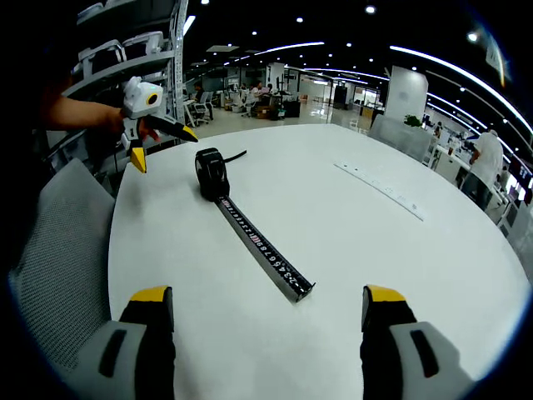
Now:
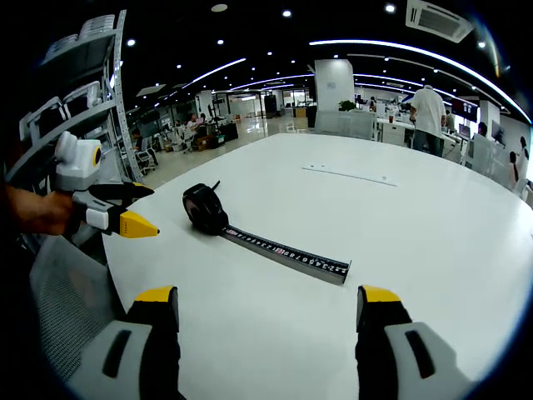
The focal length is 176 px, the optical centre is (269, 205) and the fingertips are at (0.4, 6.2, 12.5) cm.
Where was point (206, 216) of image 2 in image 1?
[207, 180]
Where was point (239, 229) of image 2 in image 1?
[233, 203]
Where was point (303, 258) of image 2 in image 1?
[271, 257]
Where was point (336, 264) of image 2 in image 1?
[299, 278]
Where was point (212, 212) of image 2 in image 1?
[213, 178]
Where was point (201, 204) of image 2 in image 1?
[205, 167]
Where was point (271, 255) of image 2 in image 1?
[246, 239]
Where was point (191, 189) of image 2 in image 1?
[203, 151]
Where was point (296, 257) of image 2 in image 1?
[266, 252]
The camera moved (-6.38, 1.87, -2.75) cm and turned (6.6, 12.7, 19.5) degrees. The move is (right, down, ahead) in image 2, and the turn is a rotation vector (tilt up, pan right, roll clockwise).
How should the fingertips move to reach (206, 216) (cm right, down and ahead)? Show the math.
Same point in image 1: (207, 180)
Lens distortion: small
Without the rotation = (207, 180) rotated by (-6.6, -12.7, -19.5) degrees = (158, 230)
Shift in x = 158 - 206 = -48 px
Pixels from centre = 158 - 269 = -111 px
Depth = (focal length · move right - pixels from centre · move ahead) / shift = (176 · (-6.38) - (-111) · (-2.75)) / (-48) = (-1122.88 - 305.25) / (-48) = -1428.13 / (-48) = 29.8 cm
Right of the camera ≈ -11.2 cm
Down from the camera ≈ 1.9 cm
Offset = (right, down, depth) - fingertips = (-11.2, 1.9, 29.8) - (0.4, 6.2, 12.5) = (-11.6, -4.3, 17.3) cm
If I closed now, would that point be between the fingertips? no
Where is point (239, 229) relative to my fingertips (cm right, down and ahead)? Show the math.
Same point in image 1: (233, 203)
Lens distortion: small
Without the rotation = (233, 203) rotated by (-6.6, -12.7, -19.5) degrees = (195, 244)
Shift in x = 195 - 239 = -44 px
Pixels from centre = 195 - 269 = -74 px
Depth = (focal length · move right - pixels from centre · move ahead) / shift = (176 · (-6.38) - (-74) · (-2.75)) / (-44) = (-1122.88 - 203.5) / (-44) = -1326.38 / (-44) = 30.1 cm
Right of the camera ≈ -5.3 cm
Down from the camera ≈ 4.2 cm
Offset = (right, down, depth) - fingertips = (-5.3, 4.2, 30.1) - (0.4, 6.2, 12.5) = (-5.7, -2.0, 17.6) cm
If I closed now, would that point be between the fingertips? no
